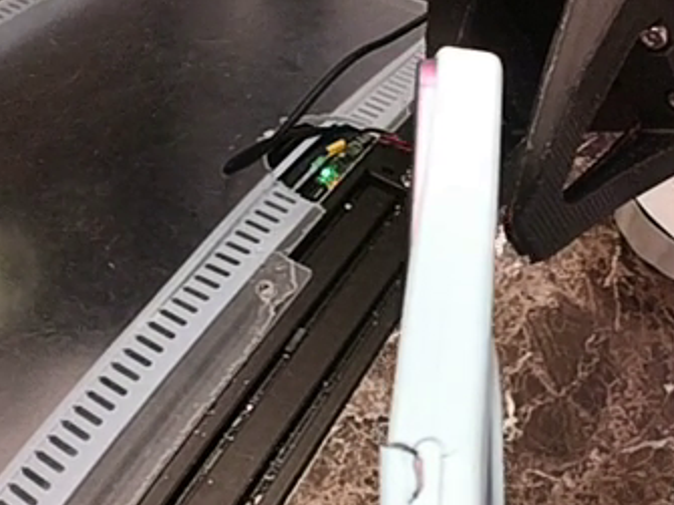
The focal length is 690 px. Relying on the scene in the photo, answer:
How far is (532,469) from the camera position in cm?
34.8

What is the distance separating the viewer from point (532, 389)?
0.385m

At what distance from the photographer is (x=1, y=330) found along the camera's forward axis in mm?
364

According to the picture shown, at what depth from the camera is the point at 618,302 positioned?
440 mm

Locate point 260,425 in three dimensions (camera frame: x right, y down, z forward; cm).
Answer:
(-4.1, 8.9, 35.0)

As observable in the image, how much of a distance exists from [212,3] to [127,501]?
0.481 meters

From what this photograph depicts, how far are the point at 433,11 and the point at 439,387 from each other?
0.477 ft

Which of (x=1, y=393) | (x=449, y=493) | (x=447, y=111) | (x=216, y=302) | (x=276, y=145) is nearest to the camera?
(x=449, y=493)

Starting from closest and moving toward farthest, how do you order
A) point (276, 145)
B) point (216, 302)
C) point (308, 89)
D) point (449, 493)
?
point (449, 493) → point (216, 302) → point (276, 145) → point (308, 89)

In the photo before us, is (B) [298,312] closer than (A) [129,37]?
Yes

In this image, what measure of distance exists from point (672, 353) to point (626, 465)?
0.333ft

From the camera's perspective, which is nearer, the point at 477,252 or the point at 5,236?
the point at 477,252

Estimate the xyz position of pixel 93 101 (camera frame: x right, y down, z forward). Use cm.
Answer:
(-19.1, -11.7, 51.0)

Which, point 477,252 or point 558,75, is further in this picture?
point 558,75

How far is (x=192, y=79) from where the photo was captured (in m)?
0.542

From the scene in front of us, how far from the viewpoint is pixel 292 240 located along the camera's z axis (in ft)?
1.434

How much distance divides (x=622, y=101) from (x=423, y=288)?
118 millimetres

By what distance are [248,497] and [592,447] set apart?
0.633 feet

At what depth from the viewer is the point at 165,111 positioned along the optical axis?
51.0 centimetres

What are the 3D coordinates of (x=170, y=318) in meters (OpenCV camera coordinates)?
(-0.096, 0.037, 0.386)

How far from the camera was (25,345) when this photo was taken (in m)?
0.361

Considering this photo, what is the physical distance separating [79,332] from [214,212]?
0.122 metres

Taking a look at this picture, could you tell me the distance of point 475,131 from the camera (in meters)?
0.105
